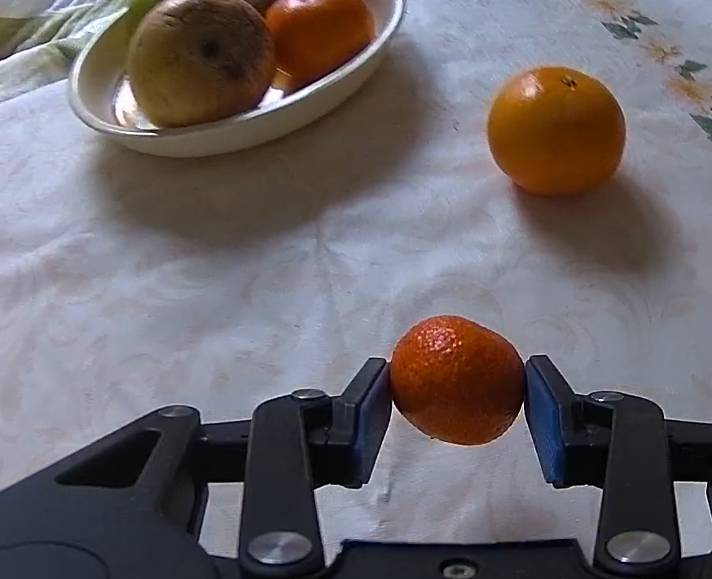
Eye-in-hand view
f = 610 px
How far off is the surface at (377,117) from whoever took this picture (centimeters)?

28.8

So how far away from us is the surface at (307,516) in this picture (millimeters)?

72

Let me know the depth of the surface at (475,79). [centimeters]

29.6

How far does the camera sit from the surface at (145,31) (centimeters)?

24.2

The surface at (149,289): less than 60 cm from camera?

yes

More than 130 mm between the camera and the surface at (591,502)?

yes

